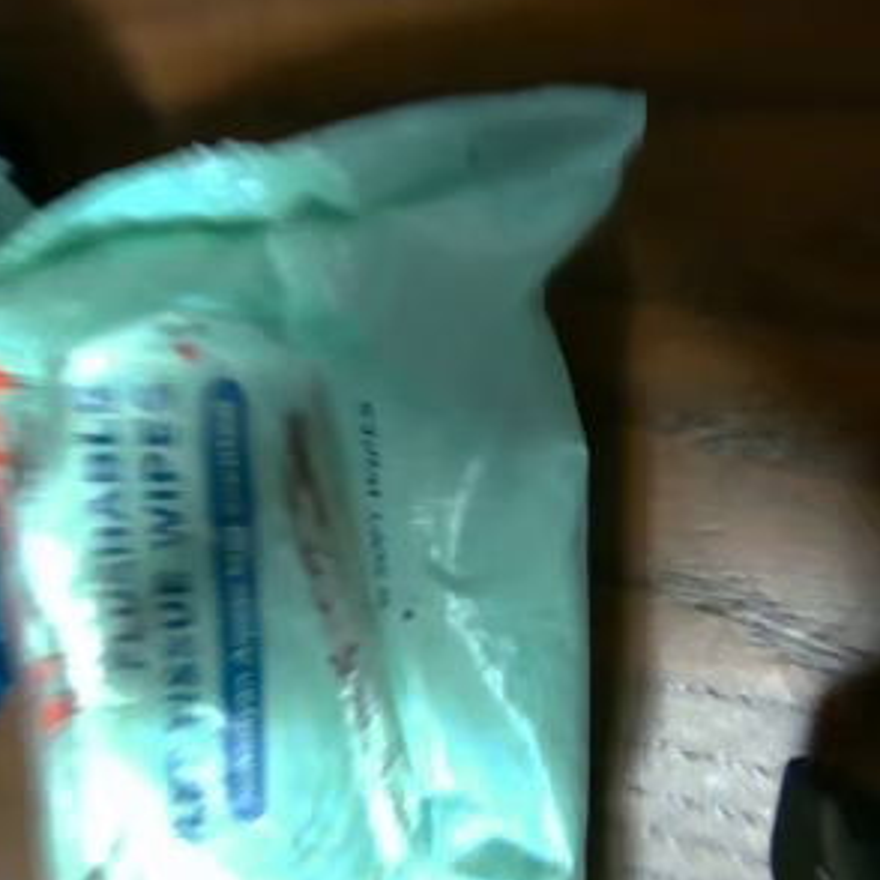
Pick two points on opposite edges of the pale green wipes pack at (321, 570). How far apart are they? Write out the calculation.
Real size ≈ 6.0 cm
Endpoints: (4, 570), (582, 570)
Size in the image = 582 - 4 = 578 px
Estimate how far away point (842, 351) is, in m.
0.088
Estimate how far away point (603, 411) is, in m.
0.101
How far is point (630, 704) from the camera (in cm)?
10.9
